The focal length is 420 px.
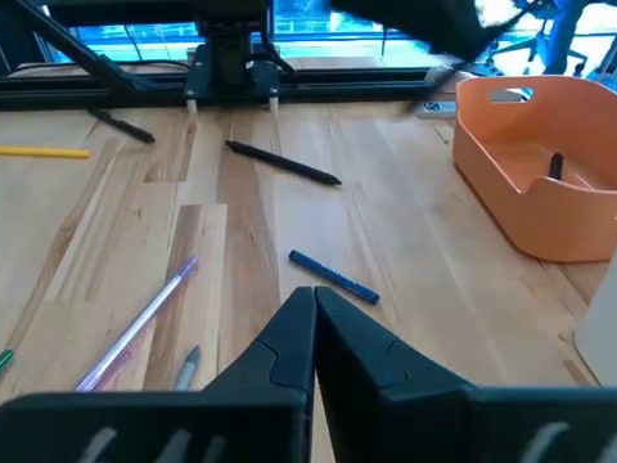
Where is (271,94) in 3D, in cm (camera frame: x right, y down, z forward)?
(-4.8, -17.5, 52.9)

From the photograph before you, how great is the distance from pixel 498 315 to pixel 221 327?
0.193m

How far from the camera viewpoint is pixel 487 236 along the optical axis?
0.368m

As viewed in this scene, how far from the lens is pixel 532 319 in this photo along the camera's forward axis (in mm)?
301

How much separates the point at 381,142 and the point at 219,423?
47.5cm

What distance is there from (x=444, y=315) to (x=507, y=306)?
0.049 metres

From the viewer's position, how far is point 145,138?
18.38 inches

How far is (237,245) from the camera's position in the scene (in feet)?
1.129

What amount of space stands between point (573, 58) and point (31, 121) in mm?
3444

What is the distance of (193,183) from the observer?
40.8 cm

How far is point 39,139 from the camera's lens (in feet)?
1.513

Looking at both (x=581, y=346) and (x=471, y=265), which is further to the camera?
(x=471, y=265)

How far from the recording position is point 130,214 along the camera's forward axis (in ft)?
1.208

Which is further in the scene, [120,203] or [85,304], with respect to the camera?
[120,203]

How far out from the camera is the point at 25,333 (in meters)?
0.266

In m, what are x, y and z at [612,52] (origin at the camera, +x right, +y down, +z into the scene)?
(1.881, -1.116, 2.715)

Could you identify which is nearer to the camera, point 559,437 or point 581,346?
point 559,437
